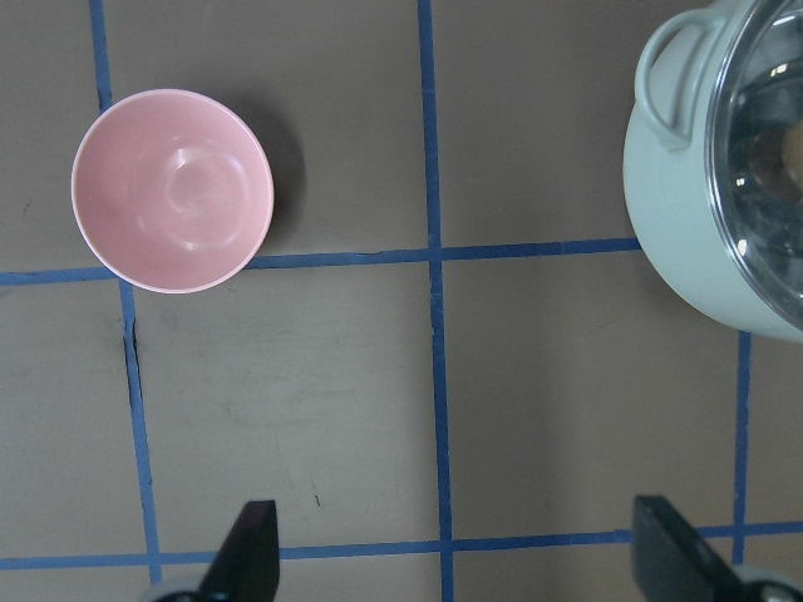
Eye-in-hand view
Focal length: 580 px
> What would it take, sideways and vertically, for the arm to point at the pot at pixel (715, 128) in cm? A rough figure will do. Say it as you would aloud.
right by fifteen centimetres, up by thirteen centimetres
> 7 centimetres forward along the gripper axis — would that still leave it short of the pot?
yes
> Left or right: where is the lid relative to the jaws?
right
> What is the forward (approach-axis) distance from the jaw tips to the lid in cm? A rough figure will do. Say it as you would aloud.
twenty-five centimetres
